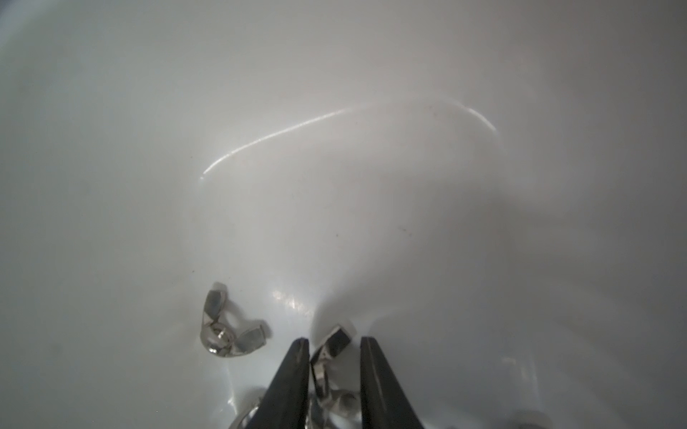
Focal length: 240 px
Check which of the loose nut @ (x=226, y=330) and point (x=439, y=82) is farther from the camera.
The loose nut @ (x=226, y=330).
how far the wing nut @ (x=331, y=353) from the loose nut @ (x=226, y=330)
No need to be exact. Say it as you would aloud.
Five centimetres.
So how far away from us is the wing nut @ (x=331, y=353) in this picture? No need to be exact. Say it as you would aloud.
Ten centimetres.
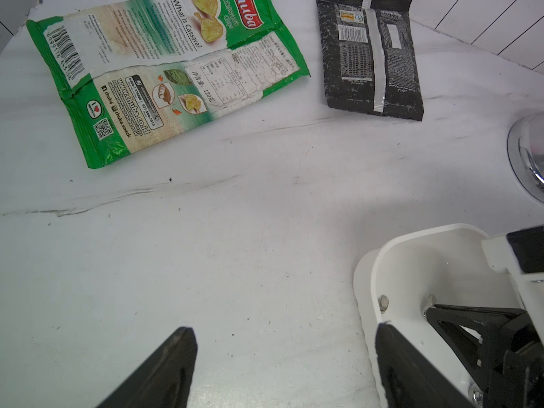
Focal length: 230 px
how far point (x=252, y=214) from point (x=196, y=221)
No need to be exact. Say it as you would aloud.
Seven centimetres.
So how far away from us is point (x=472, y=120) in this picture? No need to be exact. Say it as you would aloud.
Thirty-six centimetres.
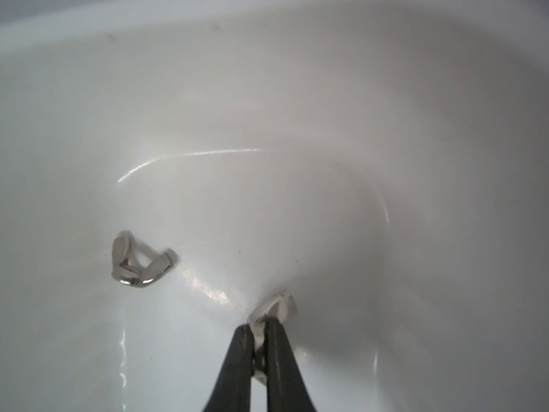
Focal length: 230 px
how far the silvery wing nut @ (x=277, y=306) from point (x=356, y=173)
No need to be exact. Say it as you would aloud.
Six centimetres.
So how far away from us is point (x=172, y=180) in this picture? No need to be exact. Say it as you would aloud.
Ten centimetres.
